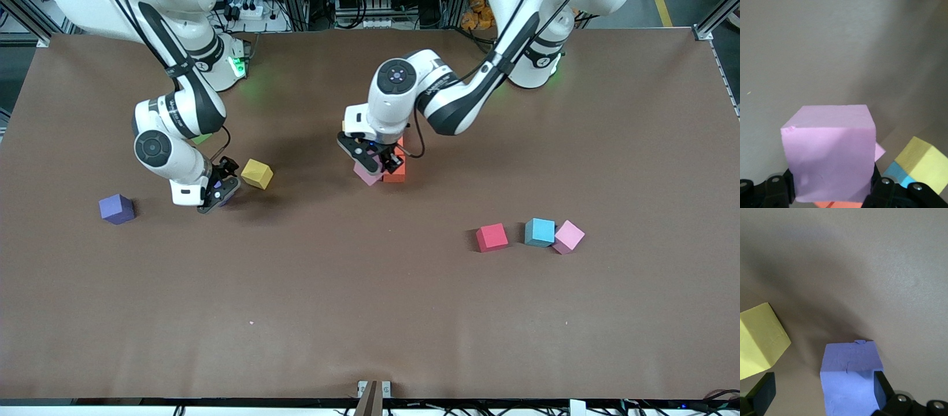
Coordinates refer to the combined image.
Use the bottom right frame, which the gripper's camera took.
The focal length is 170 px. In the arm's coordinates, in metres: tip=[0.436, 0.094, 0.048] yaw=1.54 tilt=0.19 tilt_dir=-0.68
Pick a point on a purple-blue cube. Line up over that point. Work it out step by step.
Purple-blue cube: at (850, 375)
Spot straight below the gripper: (824, 373)
Gap right in the image ≈ 0.025 m
Gap up in the image ≈ 0.006 m
Image right, in the arm's axes = (cos(yaw), sin(yaw)) = (cos(1.54), sin(1.54)) = (0.031, 1.000)
Image up, in the arm's axes = (-sin(yaw), cos(yaw)) = (-1.000, 0.031)
Move = gap right × image right + gap up × image up = 0.025 × (0.031, 1.000) + 0.006 × (-1.000, 0.031) = (-0.005, 0.025) m
Target = tip + move = (0.436, 0.094) + (-0.005, 0.025) = (0.431, 0.119) m
Distance to move = √((-0.005)² + 0.025²) = 0.025 m
Lined up before moving (within 0.02 m)? 0.025 ≥ 0.02, so no
